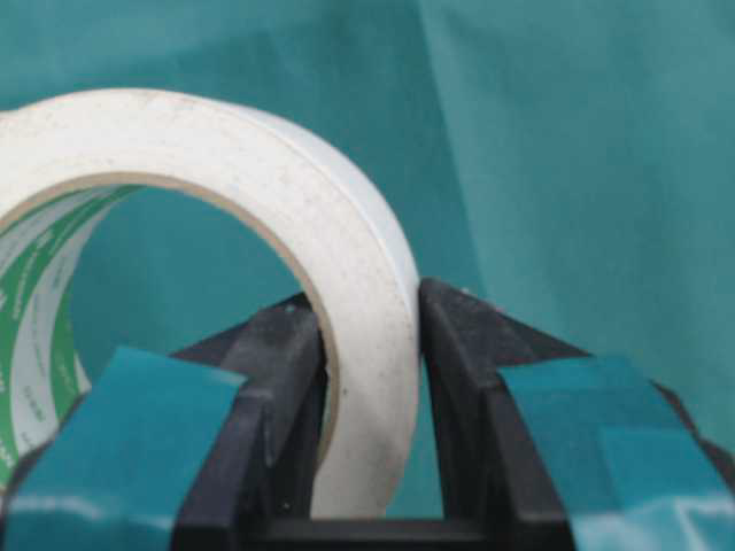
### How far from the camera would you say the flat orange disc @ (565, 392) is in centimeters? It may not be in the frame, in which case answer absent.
absent

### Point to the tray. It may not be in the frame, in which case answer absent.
absent

